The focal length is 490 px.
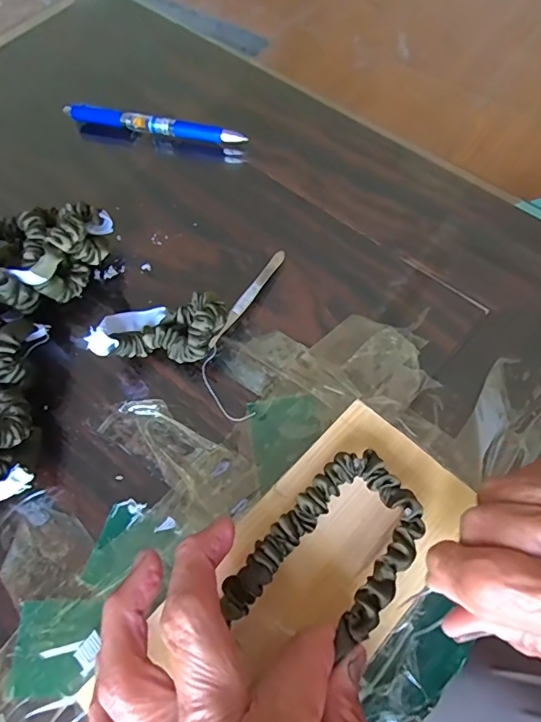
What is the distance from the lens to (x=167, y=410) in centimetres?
28.0

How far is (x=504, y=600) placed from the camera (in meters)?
0.156

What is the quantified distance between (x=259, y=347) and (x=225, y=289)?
5.4 cm

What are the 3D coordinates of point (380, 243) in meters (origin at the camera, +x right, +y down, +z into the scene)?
(0.075, -0.080, 0.334)

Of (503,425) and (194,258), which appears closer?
(503,425)

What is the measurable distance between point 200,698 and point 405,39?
1.557 m

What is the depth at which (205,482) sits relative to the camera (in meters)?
0.256

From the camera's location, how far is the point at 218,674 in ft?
0.522

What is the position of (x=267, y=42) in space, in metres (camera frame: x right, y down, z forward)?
(-0.008, -0.959, 1.479)

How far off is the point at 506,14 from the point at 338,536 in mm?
1417

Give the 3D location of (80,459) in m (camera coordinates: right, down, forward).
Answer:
(-0.107, 0.055, 0.275)

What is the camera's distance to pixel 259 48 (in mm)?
1491

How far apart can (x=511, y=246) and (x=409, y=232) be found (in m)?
0.067

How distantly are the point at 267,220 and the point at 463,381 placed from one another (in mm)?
171

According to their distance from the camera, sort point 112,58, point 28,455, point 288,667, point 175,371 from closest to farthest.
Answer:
point 288,667, point 28,455, point 175,371, point 112,58

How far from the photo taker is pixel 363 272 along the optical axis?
324mm

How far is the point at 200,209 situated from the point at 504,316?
0.713 ft

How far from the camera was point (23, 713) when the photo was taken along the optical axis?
217 millimetres

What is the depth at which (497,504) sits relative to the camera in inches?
7.04

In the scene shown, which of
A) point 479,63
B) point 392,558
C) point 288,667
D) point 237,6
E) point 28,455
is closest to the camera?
point 288,667

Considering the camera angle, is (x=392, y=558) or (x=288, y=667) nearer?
(x=288, y=667)

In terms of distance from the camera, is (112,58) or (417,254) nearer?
(417,254)

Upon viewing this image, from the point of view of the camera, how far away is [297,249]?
1.091ft
